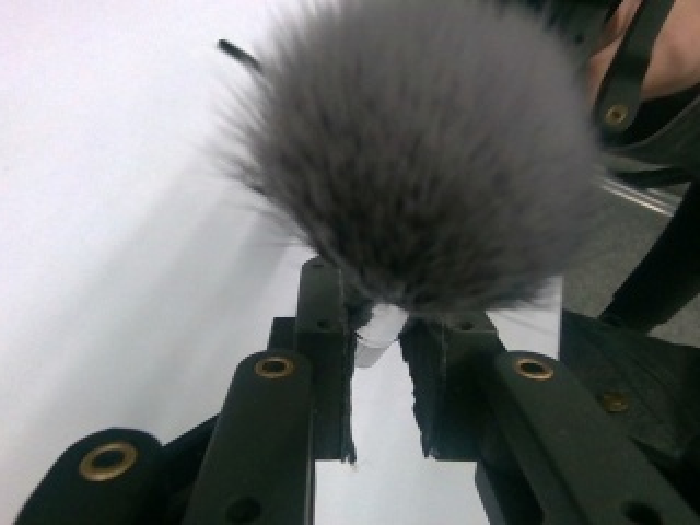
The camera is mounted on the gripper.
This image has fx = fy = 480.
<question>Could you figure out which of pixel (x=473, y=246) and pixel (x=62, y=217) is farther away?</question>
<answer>pixel (x=62, y=217)</answer>
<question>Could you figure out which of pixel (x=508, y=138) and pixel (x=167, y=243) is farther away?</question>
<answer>pixel (x=167, y=243)</answer>
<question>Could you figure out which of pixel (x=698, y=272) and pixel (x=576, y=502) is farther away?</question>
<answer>pixel (x=698, y=272)</answer>
